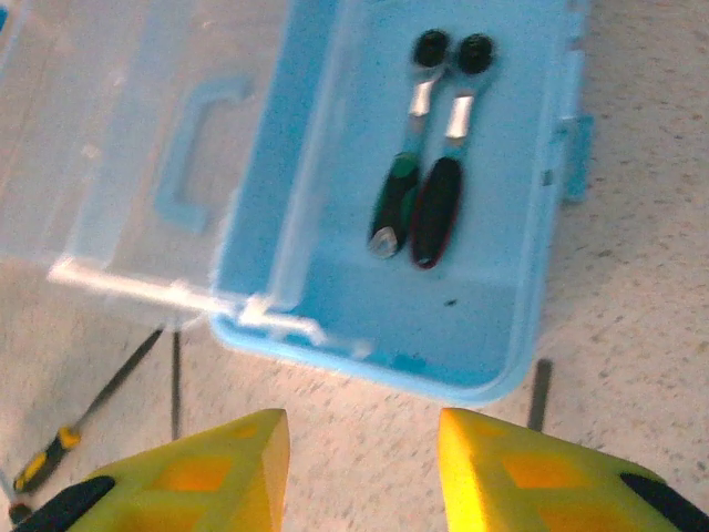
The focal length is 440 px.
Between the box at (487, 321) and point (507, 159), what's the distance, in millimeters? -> 96 millimeters
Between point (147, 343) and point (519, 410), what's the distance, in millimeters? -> 264 millimeters
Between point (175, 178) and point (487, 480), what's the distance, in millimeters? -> 357 millimeters
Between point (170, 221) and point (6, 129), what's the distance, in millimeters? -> 309 millimeters
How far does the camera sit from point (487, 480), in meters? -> 0.062 meters
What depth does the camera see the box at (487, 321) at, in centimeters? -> 23.4 centimeters
